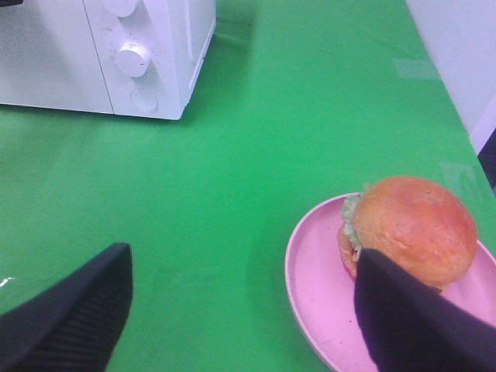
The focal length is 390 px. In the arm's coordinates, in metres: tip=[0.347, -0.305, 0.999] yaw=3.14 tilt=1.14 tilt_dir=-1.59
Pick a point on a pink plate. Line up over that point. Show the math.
Pink plate: at (314, 291)
Going straight down, the gripper lands: below the picture
Gap right in the picture ~ 0.075 m
Gap up in the picture ~ 0.114 m
Picture right, in the arm's axes = (cos(yaw), sin(yaw)) = (cos(3.14), sin(3.14)) = (-1.000, 0.002)
Picture up, in the arm's axes = (-sin(yaw), cos(yaw)) = (-0.002, -1.000)
Move = gap right * picture right + gap up * picture up = 0.075 * (-1.000, 0.002) + 0.114 * (-0.002, -1.000) = (-0.075, -0.114) m
Goal = tip + move = (0.347, -0.305) + (-0.075, -0.114) = (0.272, -0.419) m
Distance to move = sqrt((-0.075)**2 + (-0.114)**2) = 0.136 m
Already lined up (within 0.02 m)? 0.136 >= 0.02, so no
